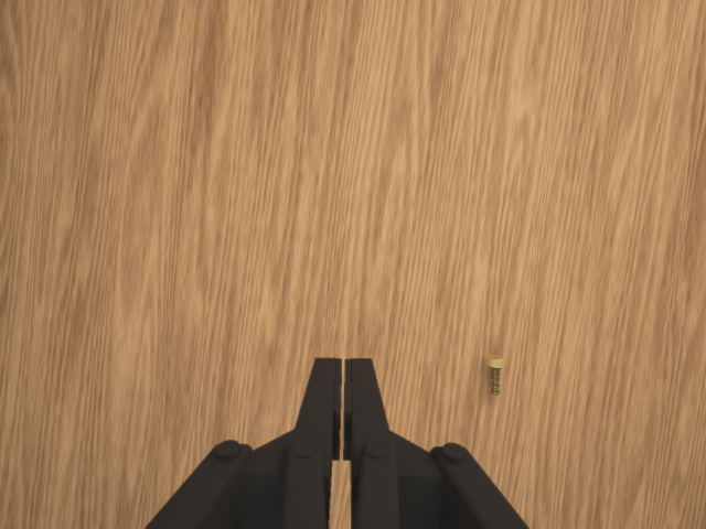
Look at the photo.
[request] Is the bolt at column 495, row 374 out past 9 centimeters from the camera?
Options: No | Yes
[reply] Yes
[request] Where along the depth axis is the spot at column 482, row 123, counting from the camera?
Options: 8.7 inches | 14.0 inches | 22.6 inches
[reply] 8.7 inches
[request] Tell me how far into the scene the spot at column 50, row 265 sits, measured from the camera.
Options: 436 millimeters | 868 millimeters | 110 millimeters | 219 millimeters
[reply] 219 millimeters
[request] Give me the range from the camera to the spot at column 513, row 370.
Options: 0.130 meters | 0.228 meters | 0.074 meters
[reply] 0.228 meters
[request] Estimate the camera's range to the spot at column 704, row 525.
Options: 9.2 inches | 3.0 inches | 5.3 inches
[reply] 9.2 inches
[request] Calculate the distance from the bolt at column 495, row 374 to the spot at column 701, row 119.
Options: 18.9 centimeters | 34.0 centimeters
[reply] 18.9 centimeters
